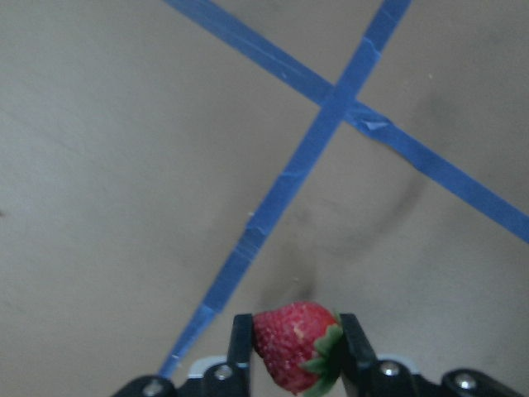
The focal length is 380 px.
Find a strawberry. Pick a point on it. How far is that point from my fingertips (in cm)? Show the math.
Where the fingertips would meet: at (294, 337), depth ≈ 16.0 cm
Strawberry: at (298, 335), depth ≈ 12.7 cm
Ahead = object depth - fingertip depth = 12.7 - 16.0 = -3.3 cm
Right of the fingertips ≈ -0.1 cm
Down from the fingertips ≈ -1.3 cm
Total distance = √(ahead² + right² + down²) = √((-3.3)² + (-0.1)² + (-1.3)²) = 3.5 cm
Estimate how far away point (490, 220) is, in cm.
16.8
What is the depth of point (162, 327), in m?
0.163
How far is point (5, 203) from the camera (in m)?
0.150
